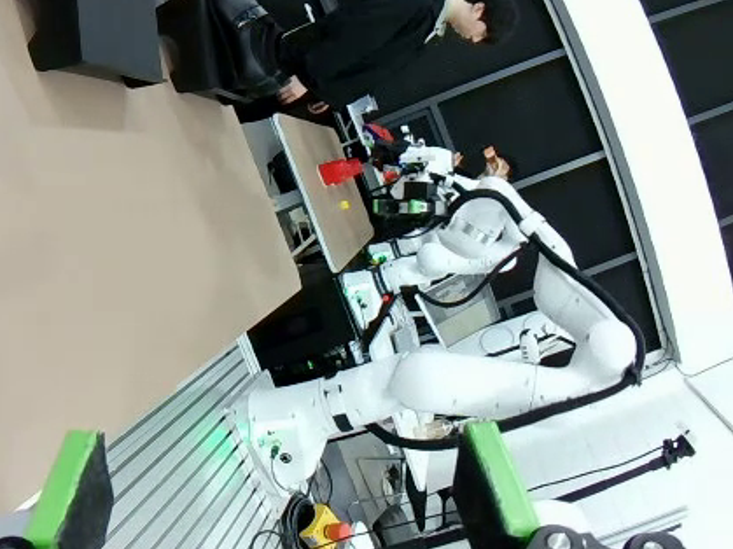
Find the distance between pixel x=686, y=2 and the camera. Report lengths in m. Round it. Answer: Approx. 4.1 m.
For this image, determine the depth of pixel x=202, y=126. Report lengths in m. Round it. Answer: Approx. 1.1 m.
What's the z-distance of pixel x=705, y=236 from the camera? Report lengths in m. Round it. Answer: Approx. 4.3 m.
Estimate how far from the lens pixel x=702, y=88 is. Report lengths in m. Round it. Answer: Approx. 4.2 m.
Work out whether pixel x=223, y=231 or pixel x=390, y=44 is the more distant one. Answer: Pixel x=390, y=44.
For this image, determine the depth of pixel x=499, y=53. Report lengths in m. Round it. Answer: Approx. 4.6 m.
